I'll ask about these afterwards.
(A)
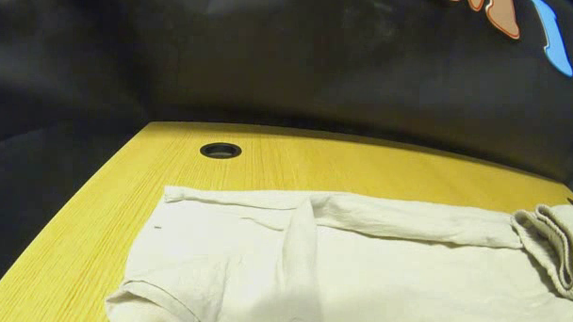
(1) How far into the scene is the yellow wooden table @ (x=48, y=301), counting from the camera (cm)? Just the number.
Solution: 11.8
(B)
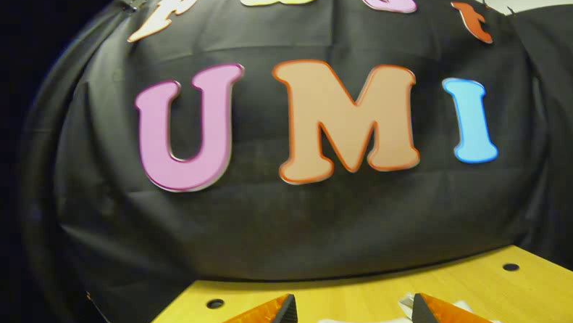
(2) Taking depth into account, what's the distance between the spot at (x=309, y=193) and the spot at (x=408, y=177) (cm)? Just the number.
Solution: 22.9
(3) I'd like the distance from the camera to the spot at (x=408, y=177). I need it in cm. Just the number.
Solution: 46.6
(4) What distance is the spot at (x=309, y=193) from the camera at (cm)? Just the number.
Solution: 47.1
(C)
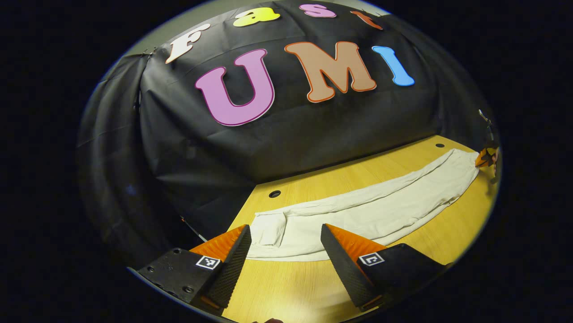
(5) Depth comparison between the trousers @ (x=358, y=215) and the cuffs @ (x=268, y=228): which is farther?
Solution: cuffs
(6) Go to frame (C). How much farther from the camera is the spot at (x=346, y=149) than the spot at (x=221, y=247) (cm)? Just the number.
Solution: 45.9
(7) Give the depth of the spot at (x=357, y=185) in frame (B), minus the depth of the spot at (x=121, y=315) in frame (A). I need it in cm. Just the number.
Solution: 35.1
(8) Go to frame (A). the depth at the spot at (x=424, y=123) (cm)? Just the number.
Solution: 49.7
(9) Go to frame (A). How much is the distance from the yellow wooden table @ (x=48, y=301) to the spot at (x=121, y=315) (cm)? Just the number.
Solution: 5.8
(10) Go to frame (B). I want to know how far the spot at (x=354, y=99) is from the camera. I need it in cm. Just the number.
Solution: 48.2
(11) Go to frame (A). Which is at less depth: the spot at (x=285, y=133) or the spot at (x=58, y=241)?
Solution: spot at (x=58, y=241)
